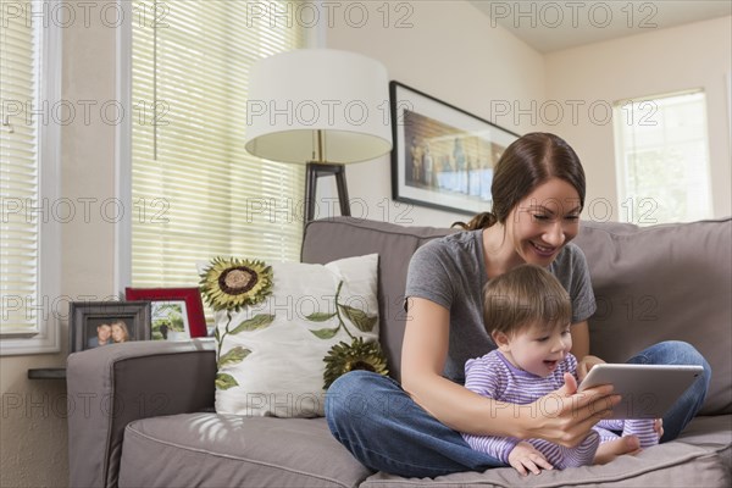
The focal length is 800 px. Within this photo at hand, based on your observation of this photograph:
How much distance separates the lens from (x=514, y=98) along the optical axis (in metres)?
5.38

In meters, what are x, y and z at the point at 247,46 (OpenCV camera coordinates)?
(-0.49, -0.82, 3.33)

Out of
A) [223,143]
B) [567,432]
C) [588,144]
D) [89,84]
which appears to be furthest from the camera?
[588,144]

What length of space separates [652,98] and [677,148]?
39 cm

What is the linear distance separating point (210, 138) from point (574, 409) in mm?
2155

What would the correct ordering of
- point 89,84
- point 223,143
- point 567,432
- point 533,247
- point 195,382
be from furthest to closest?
point 223,143, point 89,84, point 195,382, point 533,247, point 567,432

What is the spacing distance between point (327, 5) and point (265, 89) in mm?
1160

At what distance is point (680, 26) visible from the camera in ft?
17.6

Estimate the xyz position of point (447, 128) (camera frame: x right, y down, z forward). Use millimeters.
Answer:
(453, -644, 4480)

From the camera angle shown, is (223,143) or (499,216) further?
(223,143)

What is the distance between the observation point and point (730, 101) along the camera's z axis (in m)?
5.14

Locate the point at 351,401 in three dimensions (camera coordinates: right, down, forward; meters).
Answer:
(-0.02, 0.28, 1.40)

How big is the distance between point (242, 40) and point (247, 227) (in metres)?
0.78

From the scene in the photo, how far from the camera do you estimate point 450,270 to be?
1.66 m

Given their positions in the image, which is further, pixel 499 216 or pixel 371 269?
pixel 371 269

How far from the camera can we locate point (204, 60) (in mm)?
3094

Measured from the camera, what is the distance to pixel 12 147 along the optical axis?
7.48ft

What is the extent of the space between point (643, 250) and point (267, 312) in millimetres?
907

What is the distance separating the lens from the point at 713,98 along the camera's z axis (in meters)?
5.23

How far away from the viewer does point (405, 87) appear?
162 inches

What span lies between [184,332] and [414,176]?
75.9 inches

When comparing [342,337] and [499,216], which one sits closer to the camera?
[499,216]

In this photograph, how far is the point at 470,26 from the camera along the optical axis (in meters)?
4.87
